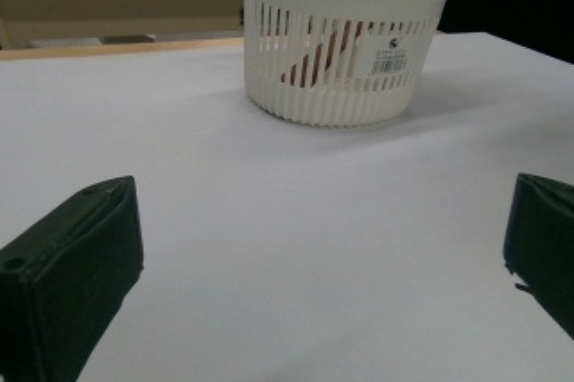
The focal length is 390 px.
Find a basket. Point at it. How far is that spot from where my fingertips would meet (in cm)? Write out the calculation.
Where the fingertips would meet: pixel (315, 192), depth ≈ 11.4 cm
Basket: pixel (338, 38), depth ≈ 25.7 cm
Forward = object depth - fingertip depth = 25.7 - 11.4 = 14.3 cm
Right of the fingertips ≈ 2.7 cm
Down from the fingertips ≈ -9.2 cm
Straight-line distance = sqrt(forward^2 + right^2 + down^2) = sqrt(14.3^2 + 2.7^2 + (-9.2)^2) = 17.2 cm
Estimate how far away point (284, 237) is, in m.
0.20
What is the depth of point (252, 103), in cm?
32.7
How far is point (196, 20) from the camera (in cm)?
145.7
